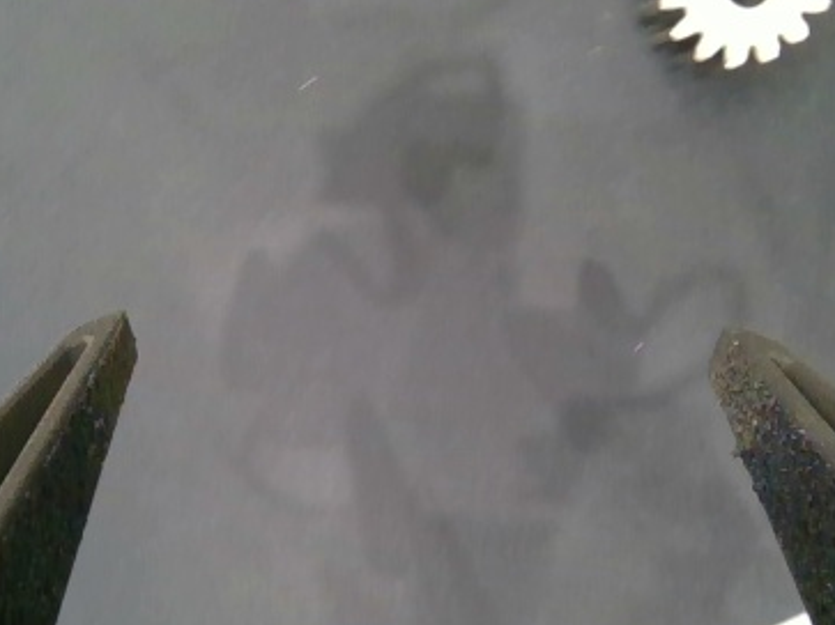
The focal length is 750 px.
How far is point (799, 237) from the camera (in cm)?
23.0
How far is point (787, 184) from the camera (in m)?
0.225
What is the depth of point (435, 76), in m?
0.219
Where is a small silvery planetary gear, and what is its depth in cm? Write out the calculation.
Location: (737, 31)
Edge pixels: (661, 10), (824, 10)
Size in pixels = 824 - 661 = 163 px
Physical size ≈ 4.1 cm
Distance from the camera = focal length · physical size / size in pixels = 750 · 4.1 / 163 = 18.9 cm
